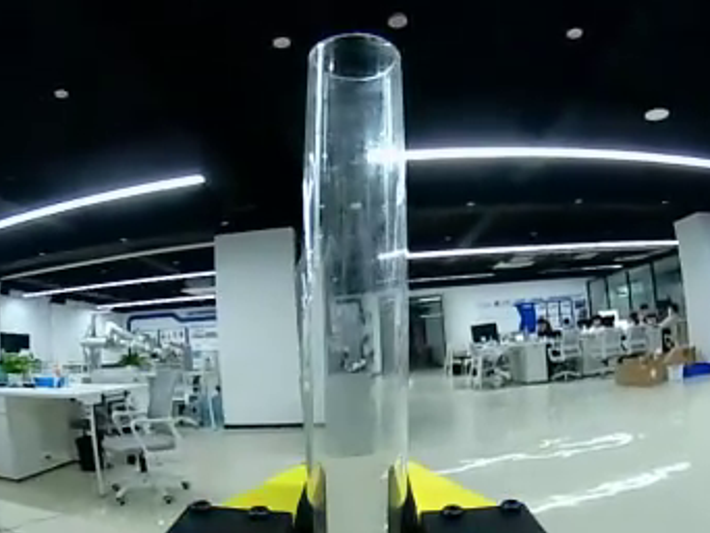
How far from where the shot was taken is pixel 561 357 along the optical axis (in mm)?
5639

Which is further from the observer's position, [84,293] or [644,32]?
[84,293]

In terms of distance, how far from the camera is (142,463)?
254.7 centimetres

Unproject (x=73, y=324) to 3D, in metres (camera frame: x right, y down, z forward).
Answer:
(-4.203, 0.764, 5.541)

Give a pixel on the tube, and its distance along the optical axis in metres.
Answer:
(356, 345), 0.097 metres

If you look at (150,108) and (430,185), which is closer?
(150,108)

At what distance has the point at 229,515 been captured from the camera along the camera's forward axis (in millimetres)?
82

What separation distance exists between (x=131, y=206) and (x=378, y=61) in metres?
5.091

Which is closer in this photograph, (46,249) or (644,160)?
(644,160)

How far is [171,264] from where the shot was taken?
5.668 m

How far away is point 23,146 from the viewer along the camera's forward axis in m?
2.804

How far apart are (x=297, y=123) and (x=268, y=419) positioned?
10.445 feet

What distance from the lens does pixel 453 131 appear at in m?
3.663

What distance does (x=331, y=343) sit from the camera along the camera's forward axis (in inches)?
3.84

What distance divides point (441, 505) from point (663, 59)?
3.769 meters

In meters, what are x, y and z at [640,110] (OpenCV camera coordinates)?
(2.515, -1.466, 3.149)

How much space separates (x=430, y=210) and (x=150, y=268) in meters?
3.827

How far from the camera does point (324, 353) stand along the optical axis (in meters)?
0.098
